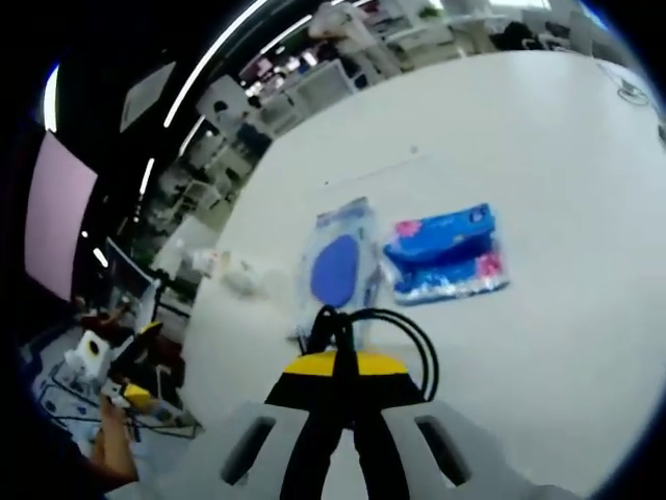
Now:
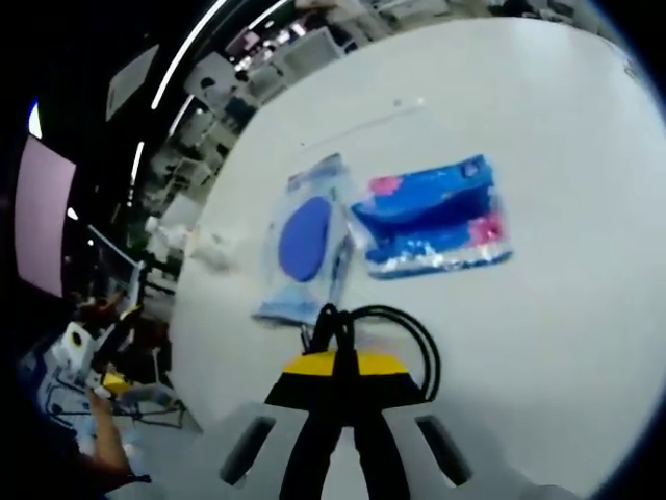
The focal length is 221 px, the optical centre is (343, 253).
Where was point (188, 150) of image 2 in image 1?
[197, 172]
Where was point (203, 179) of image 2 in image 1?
[212, 203]
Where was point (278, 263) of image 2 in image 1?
[310, 291]
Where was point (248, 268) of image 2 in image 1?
[277, 295]
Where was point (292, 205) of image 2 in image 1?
[323, 241]
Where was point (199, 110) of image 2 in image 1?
[209, 133]
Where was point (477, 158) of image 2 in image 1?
[482, 206]
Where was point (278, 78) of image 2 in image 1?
[289, 107]
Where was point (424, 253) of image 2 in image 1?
[440, 284]
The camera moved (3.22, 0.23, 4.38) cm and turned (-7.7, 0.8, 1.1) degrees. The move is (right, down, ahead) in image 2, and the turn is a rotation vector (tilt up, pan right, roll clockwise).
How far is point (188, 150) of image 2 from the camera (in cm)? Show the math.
In image 1: (197, 172)
Lens distortion: too large to triangulate
Depth: about 368.0 cm
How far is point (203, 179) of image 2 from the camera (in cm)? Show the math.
In image 1: (212, 203)
Lens distortion: too large to triangulate
Depth: about 261.4 cm
